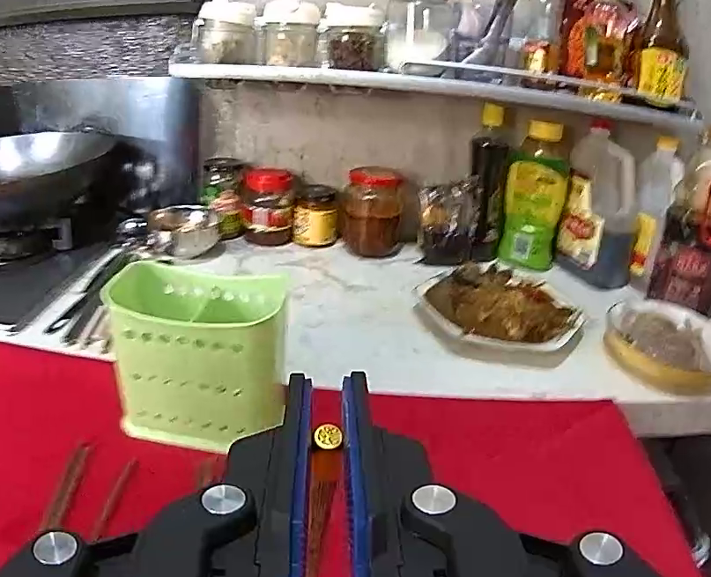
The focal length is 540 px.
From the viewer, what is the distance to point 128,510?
0.368 m

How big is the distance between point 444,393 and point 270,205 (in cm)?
44.3

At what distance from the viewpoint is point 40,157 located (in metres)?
0.818

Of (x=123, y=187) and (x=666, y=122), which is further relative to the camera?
(x=123, y=187)

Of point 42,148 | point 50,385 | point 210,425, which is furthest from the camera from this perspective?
point 42,148

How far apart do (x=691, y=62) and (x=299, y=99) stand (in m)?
0.707

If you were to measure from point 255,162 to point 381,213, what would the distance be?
237 millimetres

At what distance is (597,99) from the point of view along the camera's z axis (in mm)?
711

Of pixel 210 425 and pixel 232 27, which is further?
pixel 232 27

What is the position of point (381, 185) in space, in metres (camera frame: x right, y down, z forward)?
(0.040, -0.157, 0.819)

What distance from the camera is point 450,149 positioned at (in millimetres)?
871

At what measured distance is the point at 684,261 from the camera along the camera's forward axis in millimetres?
689

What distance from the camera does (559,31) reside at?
2.330 feet

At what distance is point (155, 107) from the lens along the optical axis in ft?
2.779

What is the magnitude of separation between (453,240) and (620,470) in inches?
19.29

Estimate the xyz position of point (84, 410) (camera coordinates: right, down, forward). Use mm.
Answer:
(-256, 119, 462)

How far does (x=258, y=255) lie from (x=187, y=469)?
47.3 cm

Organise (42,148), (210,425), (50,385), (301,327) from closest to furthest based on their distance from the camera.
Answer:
(210,425) → (50,385) → (301,327) → (42,148)

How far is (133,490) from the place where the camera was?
0.389m

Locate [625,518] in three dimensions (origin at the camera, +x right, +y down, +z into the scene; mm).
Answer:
(230, 196, 391)

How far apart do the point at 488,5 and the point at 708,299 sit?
544 millimetres

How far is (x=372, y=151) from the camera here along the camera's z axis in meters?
0.879

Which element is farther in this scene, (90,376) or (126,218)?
(126,218)
